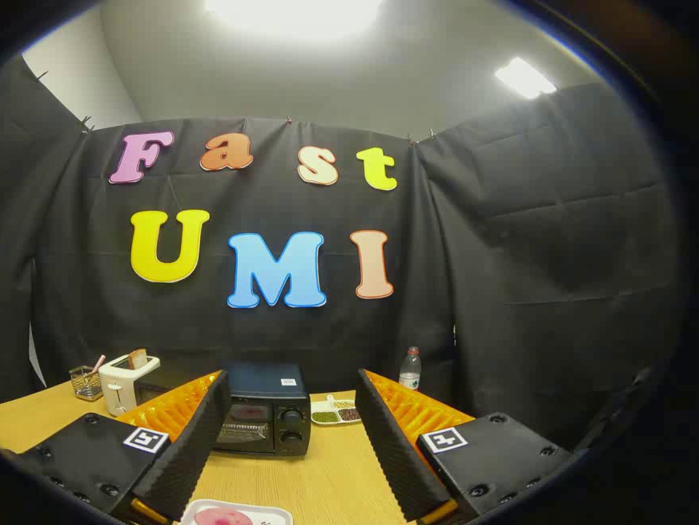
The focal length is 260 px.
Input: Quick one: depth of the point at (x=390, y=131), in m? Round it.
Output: That's 1.80 m.
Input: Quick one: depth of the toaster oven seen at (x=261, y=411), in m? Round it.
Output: That's 0.37 m.
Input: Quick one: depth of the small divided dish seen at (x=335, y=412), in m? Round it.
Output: That's 0.60 m.
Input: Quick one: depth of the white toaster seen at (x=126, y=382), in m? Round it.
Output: That's 0.36 m.
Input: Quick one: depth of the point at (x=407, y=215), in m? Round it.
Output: That's 1.21 m.
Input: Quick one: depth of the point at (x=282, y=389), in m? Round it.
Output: That's 0.43 m.
